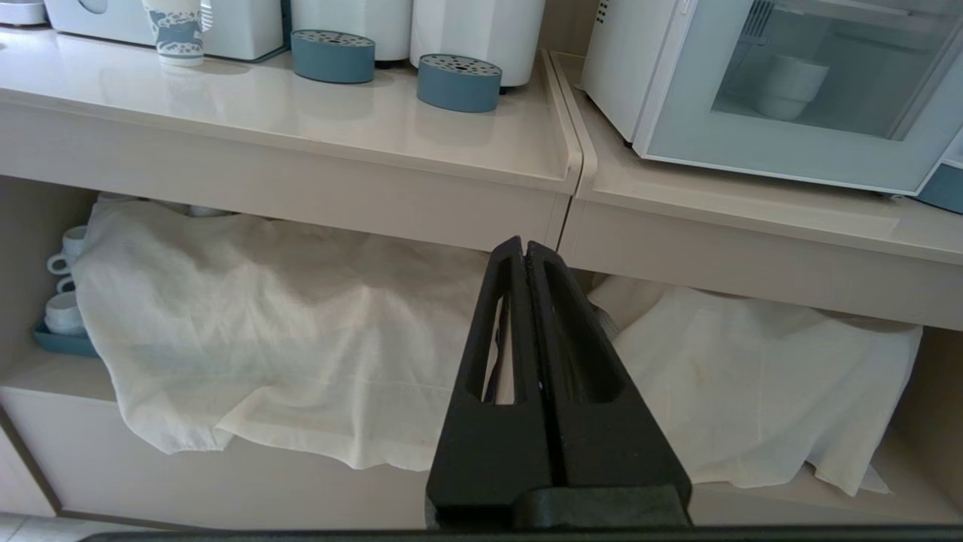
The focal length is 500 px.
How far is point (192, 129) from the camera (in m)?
0.514
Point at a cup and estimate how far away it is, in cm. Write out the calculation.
Location: (62, 260)
Endpoints: (54, 274), (80, 226)
Span in the image = sqrt((80 - 54)^2 + (274 - 226)^2) = 55 px
Actual span ≈ 9.4 cm
Depth = focal length * actual span / span in the image = 500 * 9.4 / 55 = 85.5 cm
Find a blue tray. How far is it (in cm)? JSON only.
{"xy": [55, 343], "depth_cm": 83.2}
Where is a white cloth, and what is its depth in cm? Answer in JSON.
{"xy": [279, 328], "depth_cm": 78.7}
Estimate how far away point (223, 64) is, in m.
0.697
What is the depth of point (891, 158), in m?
0.610
